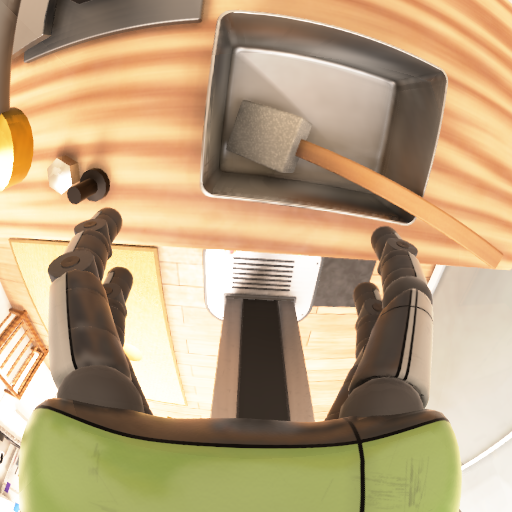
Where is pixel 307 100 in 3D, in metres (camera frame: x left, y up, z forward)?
(-0.051, 0.154, 0.220)

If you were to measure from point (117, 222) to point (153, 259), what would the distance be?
1183mm

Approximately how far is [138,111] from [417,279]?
282mm

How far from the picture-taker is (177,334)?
1496mm

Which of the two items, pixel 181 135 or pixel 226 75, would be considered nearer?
pixel 226 75

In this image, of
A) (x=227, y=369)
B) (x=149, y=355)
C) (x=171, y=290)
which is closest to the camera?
(x=227, y=369)

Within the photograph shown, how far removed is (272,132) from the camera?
0.196 m

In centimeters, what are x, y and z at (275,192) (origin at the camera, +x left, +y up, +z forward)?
(-1.6, 5.2, 20.6)

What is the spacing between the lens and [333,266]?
123.4 centimetres

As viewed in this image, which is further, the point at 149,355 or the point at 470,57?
the point at 149,355

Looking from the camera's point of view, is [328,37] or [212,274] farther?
[212,274]

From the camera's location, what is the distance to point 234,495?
0.020 metres

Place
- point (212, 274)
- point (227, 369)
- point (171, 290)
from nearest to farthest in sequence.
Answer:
point (227, 369), point (212, 274), point (171, 290)

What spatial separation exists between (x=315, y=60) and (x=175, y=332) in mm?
1552

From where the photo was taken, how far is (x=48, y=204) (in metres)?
0.269

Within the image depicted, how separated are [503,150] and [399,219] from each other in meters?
0.264

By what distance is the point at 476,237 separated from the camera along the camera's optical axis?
0.151 meters

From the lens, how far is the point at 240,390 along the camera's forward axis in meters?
0.648

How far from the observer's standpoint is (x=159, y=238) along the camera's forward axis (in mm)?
297

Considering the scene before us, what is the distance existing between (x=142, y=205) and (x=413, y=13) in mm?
395

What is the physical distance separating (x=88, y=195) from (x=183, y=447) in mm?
287

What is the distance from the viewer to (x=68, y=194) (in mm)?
217

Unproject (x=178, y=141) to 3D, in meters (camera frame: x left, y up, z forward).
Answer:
(0.081, 0.119, 0.243)
